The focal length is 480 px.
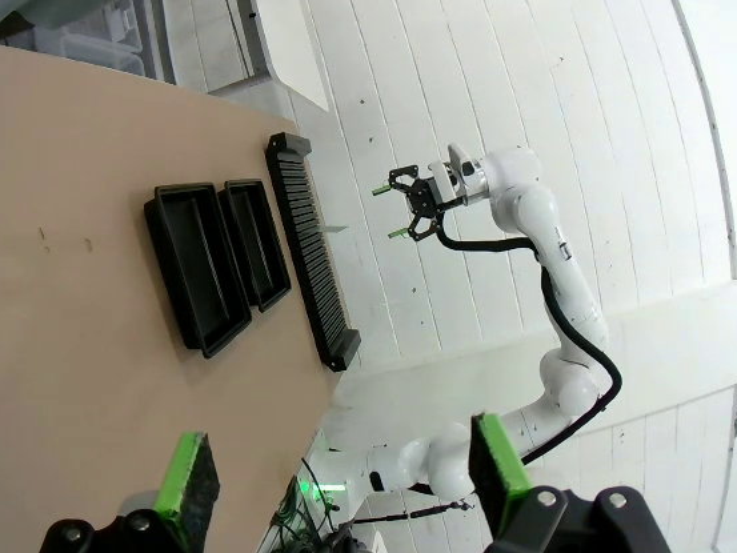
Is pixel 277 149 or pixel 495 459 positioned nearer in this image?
pixel 495 459

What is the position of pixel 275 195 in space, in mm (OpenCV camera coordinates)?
(-171, -150, 870)

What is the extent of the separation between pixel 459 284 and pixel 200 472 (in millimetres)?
1988

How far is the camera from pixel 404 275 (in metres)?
2.087

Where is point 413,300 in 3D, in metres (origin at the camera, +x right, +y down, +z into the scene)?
(0.198, 0.104, 2.101)

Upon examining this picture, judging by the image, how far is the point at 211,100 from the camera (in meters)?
0.677

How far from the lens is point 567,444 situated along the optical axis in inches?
85.08

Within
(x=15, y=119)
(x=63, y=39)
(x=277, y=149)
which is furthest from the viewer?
(x=63, y=39)

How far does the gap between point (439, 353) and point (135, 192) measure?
1816 mm

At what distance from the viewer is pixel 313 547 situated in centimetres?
94.6

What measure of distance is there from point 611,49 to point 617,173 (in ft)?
1.867

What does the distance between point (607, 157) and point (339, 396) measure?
63.96 inches

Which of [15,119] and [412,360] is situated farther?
[412,360]

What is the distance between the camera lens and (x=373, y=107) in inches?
79.24

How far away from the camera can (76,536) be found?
0.269ft

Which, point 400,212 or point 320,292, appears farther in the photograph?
point 400,212

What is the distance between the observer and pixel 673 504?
2147mm

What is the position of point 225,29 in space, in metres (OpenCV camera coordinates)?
(-0.668, -1.172, 2.014)

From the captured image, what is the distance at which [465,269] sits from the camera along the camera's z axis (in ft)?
6.698

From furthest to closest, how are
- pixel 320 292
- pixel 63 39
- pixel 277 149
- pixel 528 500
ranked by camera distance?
1. pixel 63 39
2. pixel 320 292
3. pixel 277 149
4. pixel 528 500

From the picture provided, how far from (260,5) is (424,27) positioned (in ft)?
3.508

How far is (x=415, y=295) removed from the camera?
209.6cm

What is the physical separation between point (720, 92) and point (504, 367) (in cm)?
170.0
